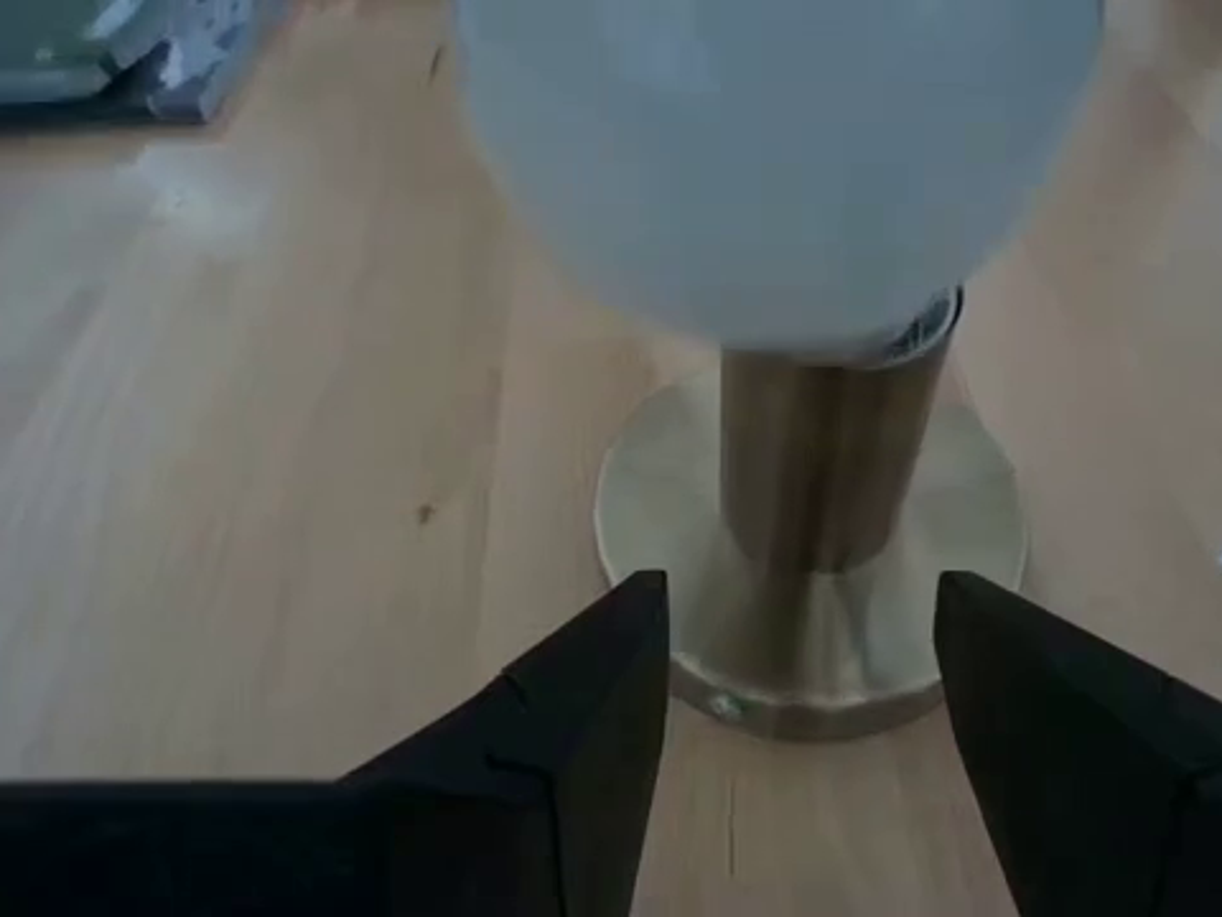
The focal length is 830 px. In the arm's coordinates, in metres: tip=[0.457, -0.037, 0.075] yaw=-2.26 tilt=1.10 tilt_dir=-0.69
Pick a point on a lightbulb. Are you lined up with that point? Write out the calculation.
Lightbulb: pixel (770, 154)
Going straight down, the gripper lands at: (779, 806)
Offset right in the image: about -0.006 m
Offset up in the image: about 0.012 m
Image right, in the arm's axes = (cos(yaw), sin(yaw)) = (cos(-2.26), sin(-2.26)) = (-0.636, -0.772)
Image up, in the arm's axes = (-sin(yaw), cos(yaw)) = (0.772, -0.636)
Move = offset right * image right + offset up * image up = -0.006 * (-0.636, -0.772) + 0.012 * (0.772, -0.636) = (0.013, -0.003) m
New position = tip + move = (0.457, -0.037) + (0.013, -0.003) = (0.470, -0.040) m
Distance to move = sqrt(0.013^2 + (-0.003)^2) = 0.013 m
Lined up (within 0.02 m)? 0.013 < 0.02, so yes
